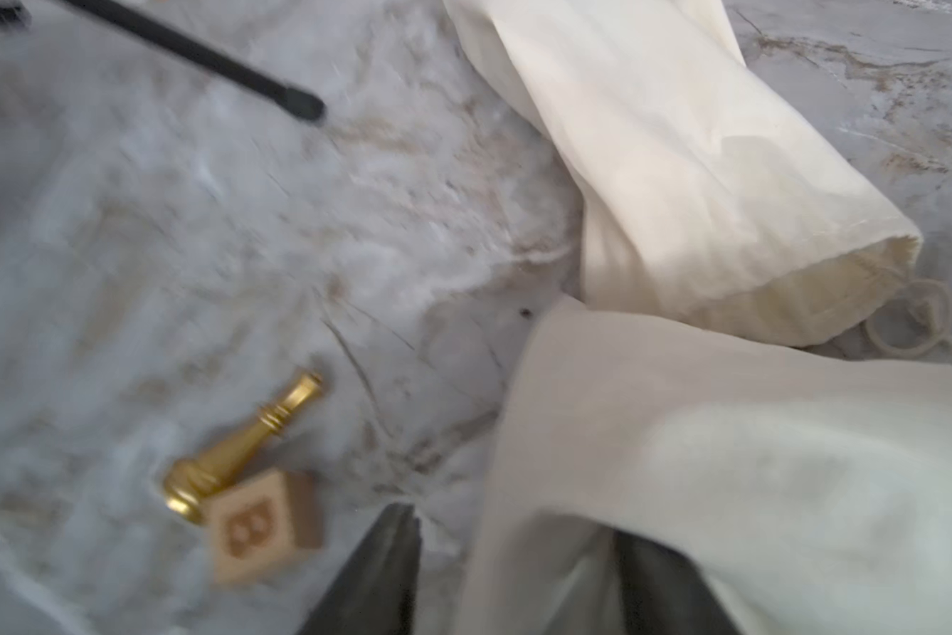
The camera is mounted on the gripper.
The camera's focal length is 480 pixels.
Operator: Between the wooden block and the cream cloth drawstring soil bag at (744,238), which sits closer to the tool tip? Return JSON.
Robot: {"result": "wooden block"}
